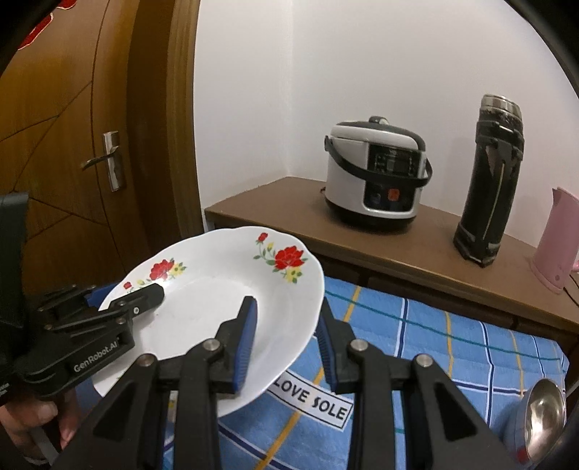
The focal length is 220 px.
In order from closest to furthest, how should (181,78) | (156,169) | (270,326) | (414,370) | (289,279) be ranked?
(414,370), (270,326), (289,279), (181,78), (156,169)

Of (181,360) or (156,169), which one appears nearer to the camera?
(181,360)

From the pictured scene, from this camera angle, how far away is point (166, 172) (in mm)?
382

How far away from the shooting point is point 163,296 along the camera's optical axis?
0.545 feet

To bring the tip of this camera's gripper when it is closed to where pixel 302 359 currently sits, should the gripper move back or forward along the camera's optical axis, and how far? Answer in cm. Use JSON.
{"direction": "forward", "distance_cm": 9.6}

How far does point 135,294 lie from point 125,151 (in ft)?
1.623

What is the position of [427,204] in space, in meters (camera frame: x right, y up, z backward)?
(0.455, 0.136, -0.580)

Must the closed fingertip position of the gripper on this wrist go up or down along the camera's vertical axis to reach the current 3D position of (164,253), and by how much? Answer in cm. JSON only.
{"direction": "up", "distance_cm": 3.0}

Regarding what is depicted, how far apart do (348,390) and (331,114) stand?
737 mm

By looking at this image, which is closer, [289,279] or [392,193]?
[289,279]

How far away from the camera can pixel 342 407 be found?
17.2 cm

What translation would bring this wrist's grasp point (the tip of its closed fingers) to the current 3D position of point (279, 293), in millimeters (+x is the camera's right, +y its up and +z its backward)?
(-3, 7, -10)

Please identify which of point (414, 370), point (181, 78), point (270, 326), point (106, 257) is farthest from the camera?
point (106, 257)

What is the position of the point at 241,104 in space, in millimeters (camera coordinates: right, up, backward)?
(-105, 363, -470)

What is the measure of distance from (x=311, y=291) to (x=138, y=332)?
13.0 centimetres

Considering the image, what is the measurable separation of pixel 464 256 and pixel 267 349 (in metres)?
0.423

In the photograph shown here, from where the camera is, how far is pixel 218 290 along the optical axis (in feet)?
0.556

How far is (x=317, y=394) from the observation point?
188 millimetres

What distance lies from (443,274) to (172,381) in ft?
1.213

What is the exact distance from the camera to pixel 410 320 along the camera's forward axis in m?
0.264

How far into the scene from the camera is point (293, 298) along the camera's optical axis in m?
0.126

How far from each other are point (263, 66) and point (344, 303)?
25.14 inches

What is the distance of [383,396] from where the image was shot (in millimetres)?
50

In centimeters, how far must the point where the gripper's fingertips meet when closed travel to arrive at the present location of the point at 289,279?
2.0

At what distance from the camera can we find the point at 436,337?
0.762ft

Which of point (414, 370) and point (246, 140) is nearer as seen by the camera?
point (414, 370)

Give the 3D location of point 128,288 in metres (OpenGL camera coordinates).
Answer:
(-0.139, -0.037, -0.161)
